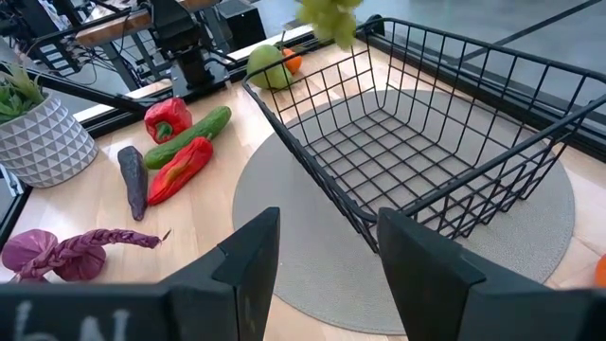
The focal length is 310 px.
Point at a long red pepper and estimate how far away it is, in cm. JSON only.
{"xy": [192, 157], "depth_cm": 44.5}
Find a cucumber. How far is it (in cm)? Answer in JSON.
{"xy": [211, 124], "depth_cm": 50.1}
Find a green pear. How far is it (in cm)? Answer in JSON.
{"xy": [266, 55], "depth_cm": 55.6}
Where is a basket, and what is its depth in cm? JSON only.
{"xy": [432, 148], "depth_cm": 37.7}
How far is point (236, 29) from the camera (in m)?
2.81
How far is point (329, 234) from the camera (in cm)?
31.4
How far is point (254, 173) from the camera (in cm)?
41.8
